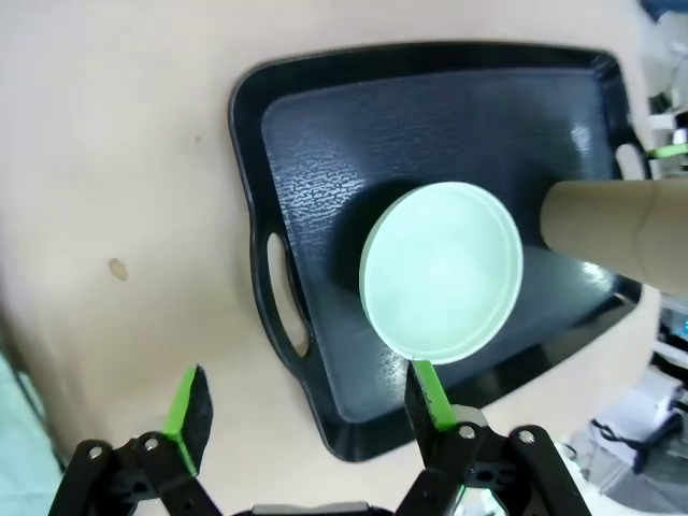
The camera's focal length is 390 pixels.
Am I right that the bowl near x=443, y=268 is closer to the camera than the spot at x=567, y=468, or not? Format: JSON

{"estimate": false}

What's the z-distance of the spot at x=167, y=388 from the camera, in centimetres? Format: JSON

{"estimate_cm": 25.1}

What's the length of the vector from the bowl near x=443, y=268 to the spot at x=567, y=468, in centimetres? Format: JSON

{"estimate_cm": 16.5}

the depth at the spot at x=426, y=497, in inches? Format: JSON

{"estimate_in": 3.1}

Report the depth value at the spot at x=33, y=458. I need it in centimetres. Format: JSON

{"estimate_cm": 21.7}

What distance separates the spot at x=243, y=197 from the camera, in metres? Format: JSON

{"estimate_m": 0.245}

